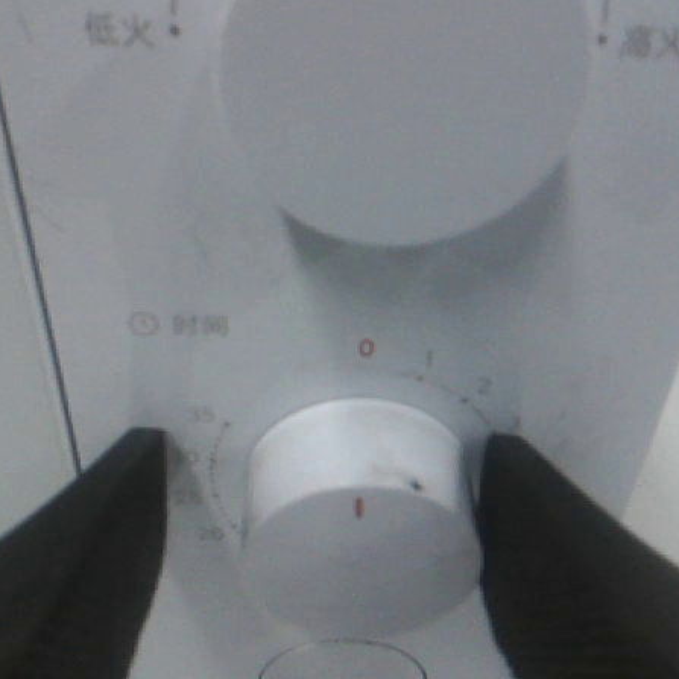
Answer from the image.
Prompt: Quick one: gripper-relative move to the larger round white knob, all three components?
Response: right: 0.7cm, up: 6.4cm, back: 2.6cm

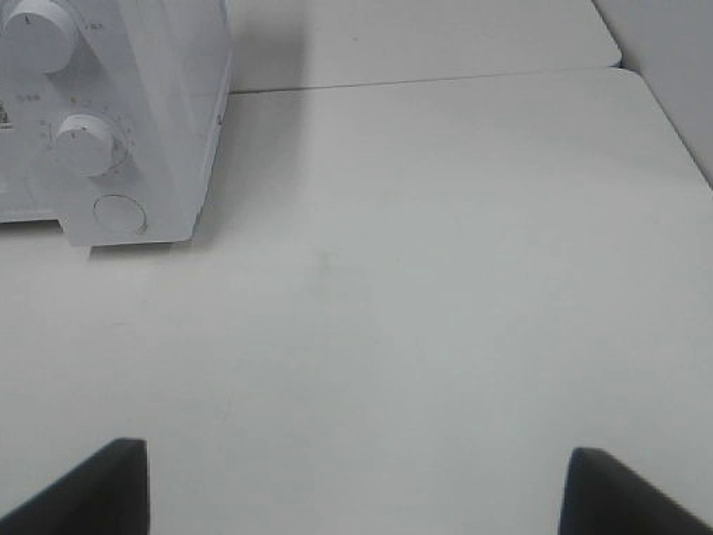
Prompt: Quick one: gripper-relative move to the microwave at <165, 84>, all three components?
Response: left: 12.3cm, up: 4.5cm, forward: 40.1cm

